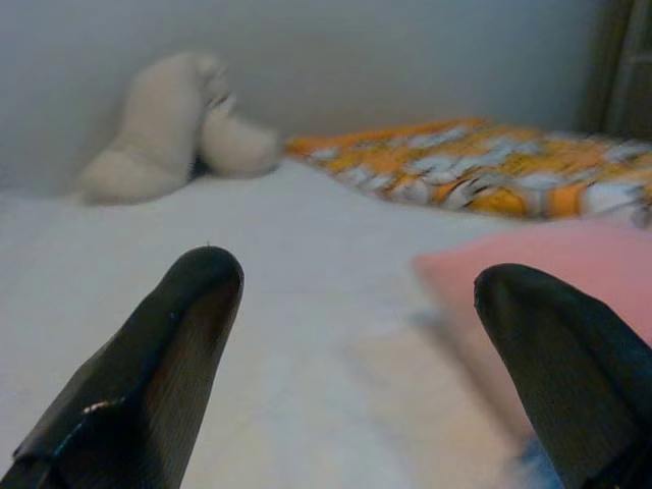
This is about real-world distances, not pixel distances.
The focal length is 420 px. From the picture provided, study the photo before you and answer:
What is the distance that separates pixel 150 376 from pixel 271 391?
0.35 metres

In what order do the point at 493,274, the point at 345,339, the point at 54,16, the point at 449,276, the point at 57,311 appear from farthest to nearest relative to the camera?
the point at 54,16
the point at 57,311
the point at 345,339
the point at 449,276
the point at 493,274

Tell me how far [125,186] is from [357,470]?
31.02 inches

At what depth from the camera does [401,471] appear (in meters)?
0.31

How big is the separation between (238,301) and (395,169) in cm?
90.9

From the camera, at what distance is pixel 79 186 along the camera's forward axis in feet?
2.92

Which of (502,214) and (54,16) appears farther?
(54,16)

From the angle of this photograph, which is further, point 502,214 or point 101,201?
point 101,201

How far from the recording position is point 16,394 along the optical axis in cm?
39.5

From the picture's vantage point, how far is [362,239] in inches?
27.05

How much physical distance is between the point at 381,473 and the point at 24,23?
109.4 centimetres

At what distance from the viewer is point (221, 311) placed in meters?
0.09

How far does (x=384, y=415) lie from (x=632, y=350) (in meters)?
0.32

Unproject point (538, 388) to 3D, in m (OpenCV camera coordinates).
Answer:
(0.041, 0.028, 0.081)

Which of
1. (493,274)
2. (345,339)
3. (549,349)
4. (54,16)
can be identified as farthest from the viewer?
(54,16)

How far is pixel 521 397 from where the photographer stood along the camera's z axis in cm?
8.9

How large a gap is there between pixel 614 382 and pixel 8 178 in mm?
1244

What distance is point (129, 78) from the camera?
990 millimetres

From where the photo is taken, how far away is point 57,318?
1.673ft

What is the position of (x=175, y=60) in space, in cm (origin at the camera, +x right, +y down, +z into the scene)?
(-35.0, -41.5, 92.3)

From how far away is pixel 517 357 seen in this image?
8.8 centimetres

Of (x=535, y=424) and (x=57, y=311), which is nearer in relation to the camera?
(x=535, y=424)

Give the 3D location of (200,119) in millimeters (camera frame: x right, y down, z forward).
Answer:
(-305, -291, 958)
